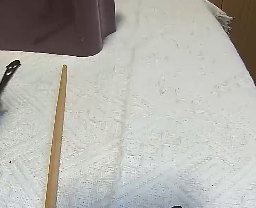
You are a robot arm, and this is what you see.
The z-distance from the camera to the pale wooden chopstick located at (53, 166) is 129 millimeters.
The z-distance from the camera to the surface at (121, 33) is 256 millimeters.
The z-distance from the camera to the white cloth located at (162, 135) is 150 millimeters.
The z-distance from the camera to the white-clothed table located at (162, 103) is 172 millimeters.
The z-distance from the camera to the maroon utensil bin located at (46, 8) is 185 millimeters.
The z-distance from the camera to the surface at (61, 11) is 185 millimeters.
